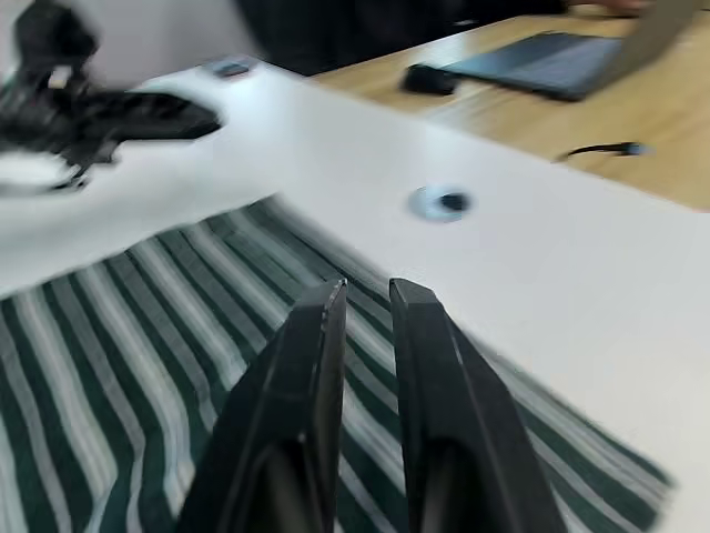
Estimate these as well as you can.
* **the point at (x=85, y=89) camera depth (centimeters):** 22.9
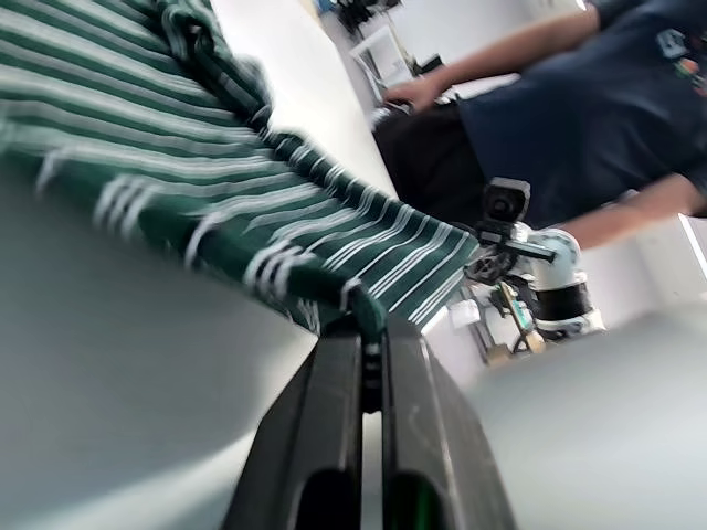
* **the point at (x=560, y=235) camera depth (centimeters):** 43.5
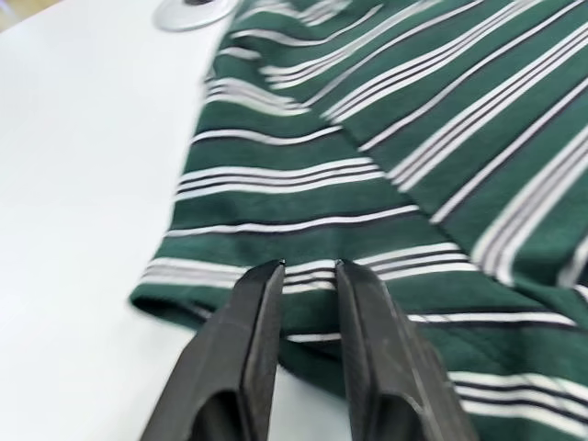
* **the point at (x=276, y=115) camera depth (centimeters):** 13.6
